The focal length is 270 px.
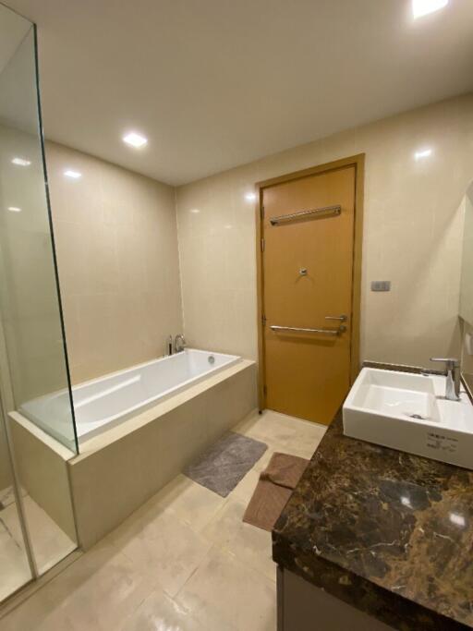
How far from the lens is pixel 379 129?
191cm

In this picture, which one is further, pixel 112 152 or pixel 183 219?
pixel 183 219

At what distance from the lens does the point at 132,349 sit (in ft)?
8.91

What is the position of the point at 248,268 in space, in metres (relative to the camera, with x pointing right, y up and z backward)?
(0.12, 0.47, -2.67)

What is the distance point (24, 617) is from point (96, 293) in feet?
6.43

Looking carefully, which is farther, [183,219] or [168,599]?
[183,219]

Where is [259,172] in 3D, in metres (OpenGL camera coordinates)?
(0.21, 1.33, -2.49)

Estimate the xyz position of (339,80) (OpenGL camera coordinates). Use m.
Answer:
(0.59, 1.33, -1.53)

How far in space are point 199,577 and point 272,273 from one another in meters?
2.13

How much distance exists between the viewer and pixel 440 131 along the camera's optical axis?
5.64ft

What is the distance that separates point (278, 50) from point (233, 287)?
181 cm

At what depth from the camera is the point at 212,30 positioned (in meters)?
1.22

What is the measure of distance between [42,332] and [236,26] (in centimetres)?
178

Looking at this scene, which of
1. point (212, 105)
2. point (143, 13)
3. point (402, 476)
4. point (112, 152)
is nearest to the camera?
point (402, 476)

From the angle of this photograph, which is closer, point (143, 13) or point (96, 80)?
point (143, 13)

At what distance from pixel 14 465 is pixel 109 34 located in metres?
2.09

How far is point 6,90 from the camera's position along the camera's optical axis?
4.58 feet

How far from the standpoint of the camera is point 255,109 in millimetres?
1766

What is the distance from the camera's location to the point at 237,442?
2305 millimetres

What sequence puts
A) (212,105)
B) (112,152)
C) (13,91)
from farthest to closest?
1. (112,152)
2. (212,105)
3. (13,91)

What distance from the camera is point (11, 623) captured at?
1127 mm

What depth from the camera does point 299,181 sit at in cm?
230

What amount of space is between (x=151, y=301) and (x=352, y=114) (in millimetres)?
2349
